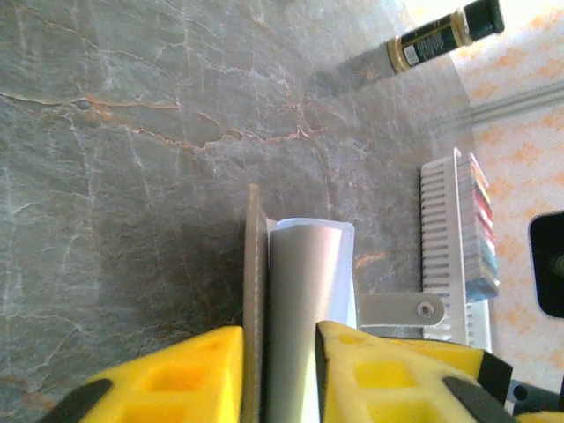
Once the picture is given a quarter turn to the left, is the credit cards at [480, 233] positioned lower or higher than the pale sleeve at [304, 291]?
higher
After an up-down flip of the picture, where would the credit cards at [480, 233] sit relative to the pale sleeve at [304, 291]: left or right?
right
